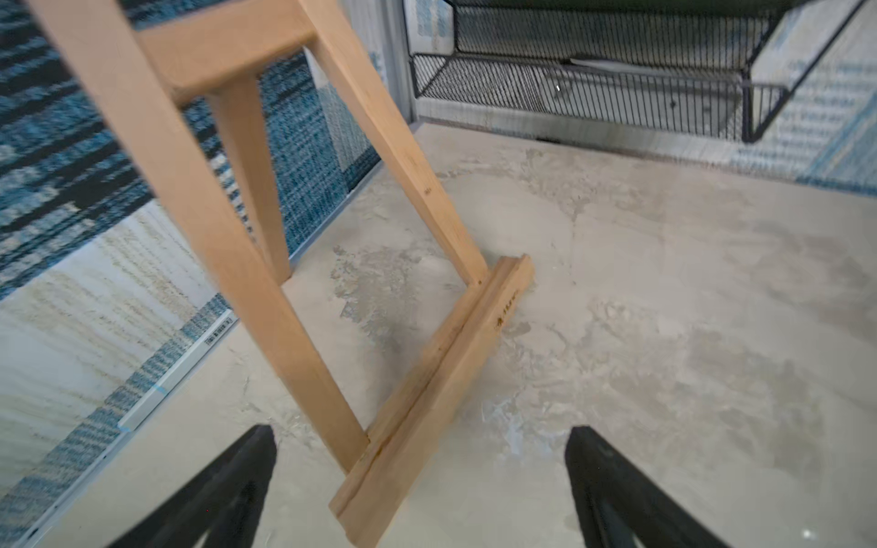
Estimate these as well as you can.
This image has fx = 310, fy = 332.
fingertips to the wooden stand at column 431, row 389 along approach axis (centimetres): 6.5
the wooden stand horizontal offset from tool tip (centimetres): right: 0.4
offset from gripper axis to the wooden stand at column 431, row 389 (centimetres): right: 0.4, down: 5.1
